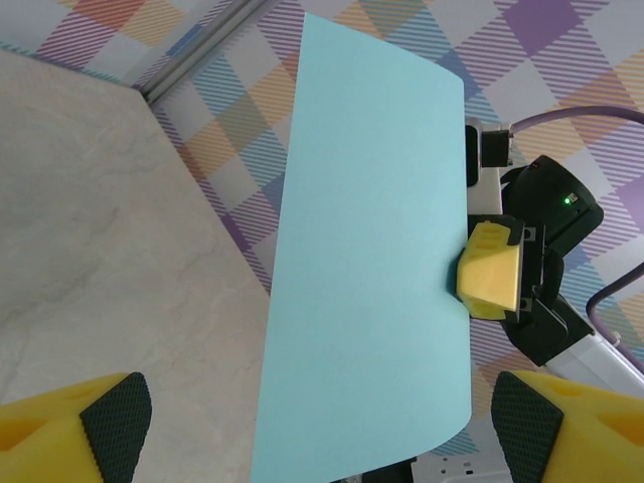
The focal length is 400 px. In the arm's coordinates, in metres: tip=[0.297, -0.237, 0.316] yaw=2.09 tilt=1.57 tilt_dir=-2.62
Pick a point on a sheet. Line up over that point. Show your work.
Sheet: at (372, 252)
Going straight down, the gripper lands: below the image
Error right in the image: about 0.020 m
Error up in the image: about 0.086 m
Image right, in the arm's axes = (cos(yaw), sin(yaw)) = (cos(2.09), sin(2.09)) = (-0.496, 0.868)
Image up, in the arm's axes = (-sin(yaw), cos(yaw)) = (-0.868, -0.496)
Move = error right * image right + error up * image up = 0.020 * (-0.496, 0.868) + 0.086 * (-0.868, -0.496) = (-0.085, -0.025) m
New position = tip + move = (0.297, -0.237) + (-0.085, -0.025) = (0.212, -0.262) m
Distance to move = sqrt((-0.085)^2 + (-0.025)^2) = 0.089 m
Lined up before the move (within 0.02 m)? 0.089 >= 0.02, so no
